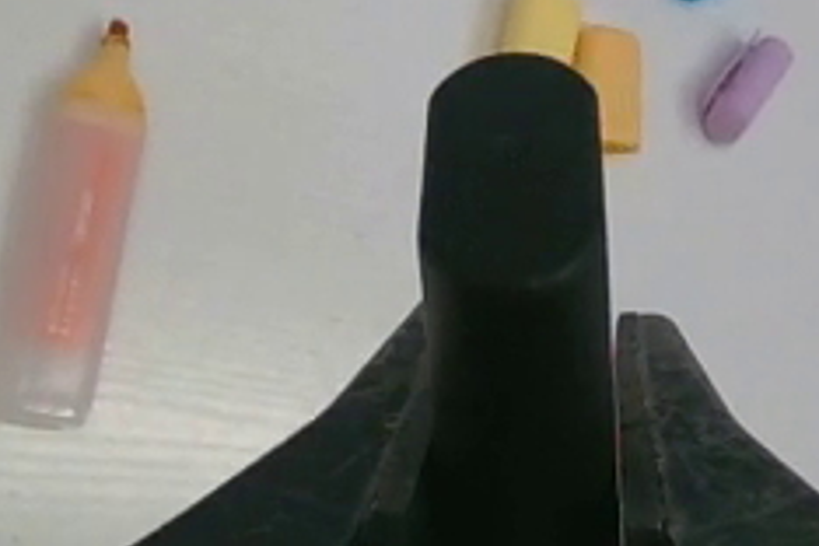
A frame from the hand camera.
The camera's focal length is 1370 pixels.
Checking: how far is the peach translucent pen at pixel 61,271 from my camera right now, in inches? Looks like 12.8 inches.
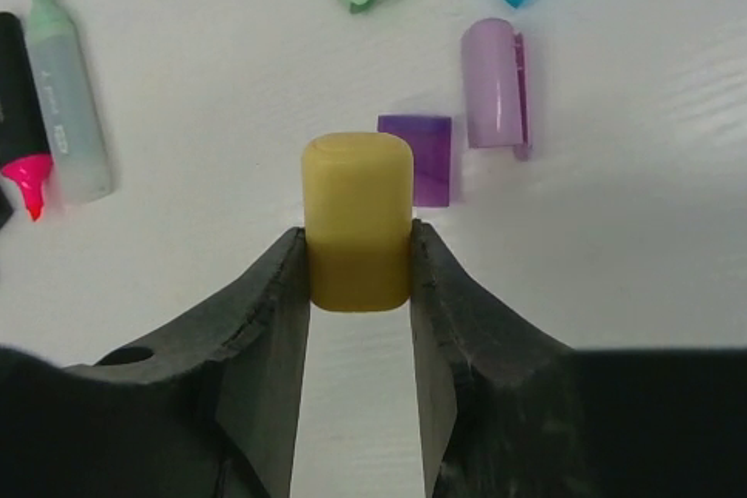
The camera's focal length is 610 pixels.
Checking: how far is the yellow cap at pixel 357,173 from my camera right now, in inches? Looks like 4.8 inches.
